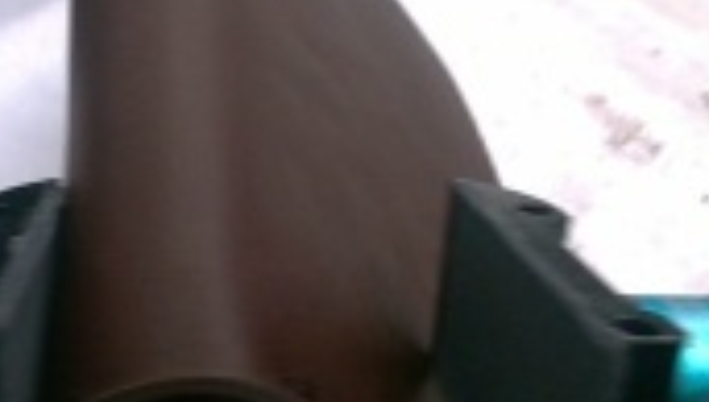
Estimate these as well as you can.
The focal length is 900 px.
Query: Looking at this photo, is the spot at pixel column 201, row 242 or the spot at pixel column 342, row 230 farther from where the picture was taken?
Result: spot at pixel column 342, row 230
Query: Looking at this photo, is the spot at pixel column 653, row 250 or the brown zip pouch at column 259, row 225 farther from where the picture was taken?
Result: spot at pixel column 653, row 250
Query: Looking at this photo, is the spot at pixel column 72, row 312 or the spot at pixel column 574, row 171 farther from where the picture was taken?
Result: spot at pixel column 574, row 171
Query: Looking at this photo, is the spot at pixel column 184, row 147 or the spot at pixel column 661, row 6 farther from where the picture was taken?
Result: spot at pixel column 661, row 6
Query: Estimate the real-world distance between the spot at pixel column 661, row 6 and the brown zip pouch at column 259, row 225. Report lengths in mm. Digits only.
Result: 200
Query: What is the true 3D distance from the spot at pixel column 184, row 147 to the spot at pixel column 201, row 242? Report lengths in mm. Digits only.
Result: 13
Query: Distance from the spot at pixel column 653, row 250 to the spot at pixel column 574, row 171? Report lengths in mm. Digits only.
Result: 23
